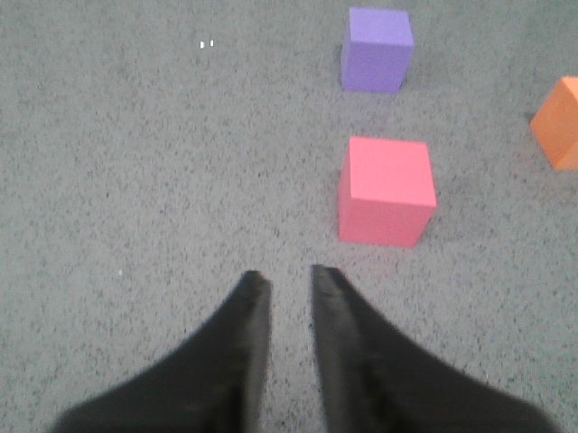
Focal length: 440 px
the surface at (x=79, y=379) camera depth (centimeters) = 28.7
distant one of the surface at (x=520, y=70), the surface at (x=139, y=160) = surface at (x=520, y=70)
real distance the surface at (x=555, y=407) to the surface at (x=124, y=59) (centimeters) = 48.5
closer to camera (the surface at (x=373, y=238) vs the surface at (x=124, y=59)) = surface at (x=373, y=238)
far object the surface at (x=69, y=159) vs the surface at (x=555, y=407) = surface at (x=69, y=159)
